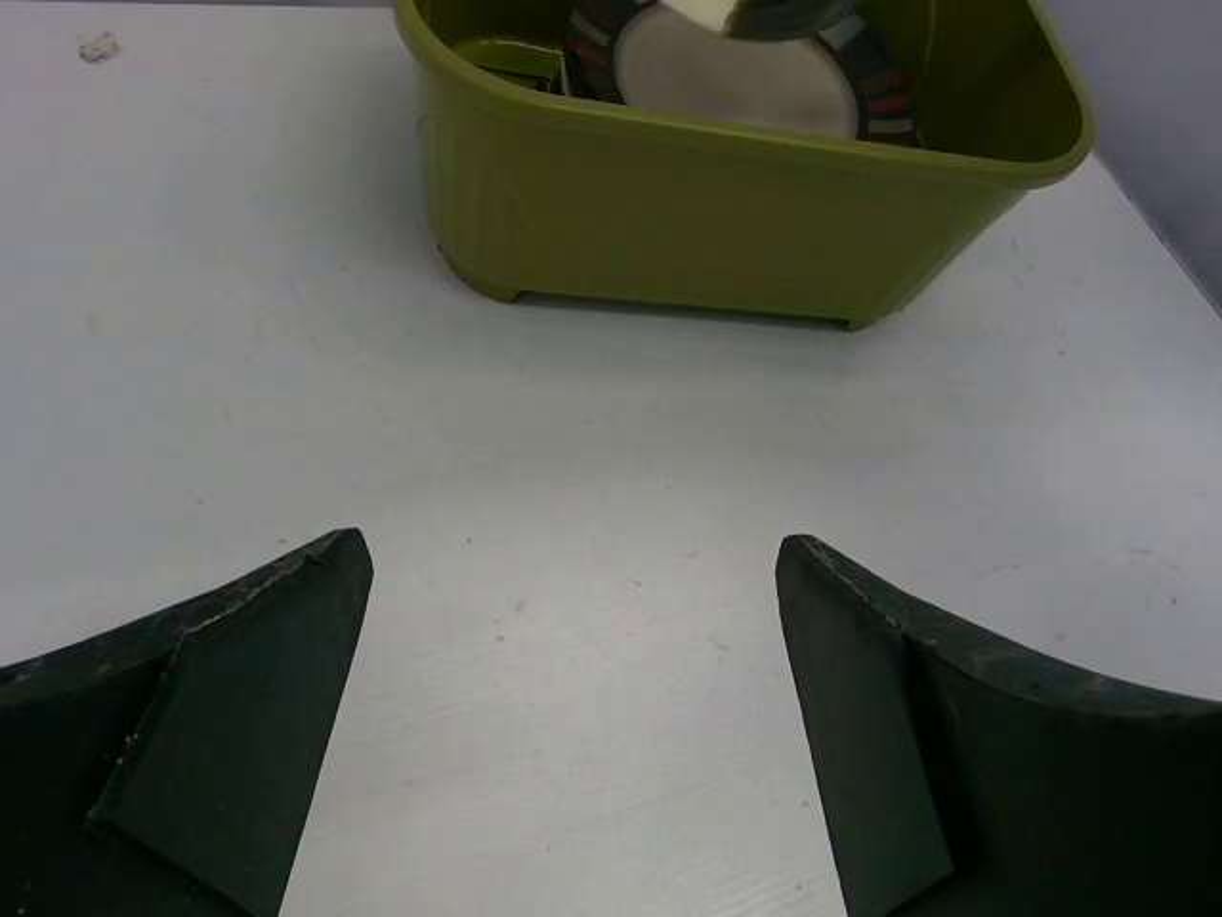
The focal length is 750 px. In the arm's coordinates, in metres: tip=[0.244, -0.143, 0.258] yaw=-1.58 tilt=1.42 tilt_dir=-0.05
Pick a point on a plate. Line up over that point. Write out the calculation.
Plate: pixel (634, 52)
Spot straight below the gripper: (466, 752)
Offset right in the picture ≈ 0.056 m
Offset up in the picture ≈ 0.388 m
Picture right, in the arm's axes = (cos(yaw), sin(yaw)) = (cos(-1.58), sin(-1.58)) = (-0.009, -1.000)
Picture up, in the arm's axes = (-sin(yaw), cos(yaw)) = (1.000, -0.009)
Move = offset right × picture right + offset up × picture up = 0.056 × (-0.009, -1.000) + 0.388 × (1.000, -0.009) = (0.387, -0.059) m
Target = tip + move = (0.244, -0.143) + (0.387, -0.059) = (0.631, -0.202) m
Length of the move = √(0.387² + (-0.059)²) = 0.391 m
Lined up already (within 0.02 m)? 0.391 ≥ 0.02, so no
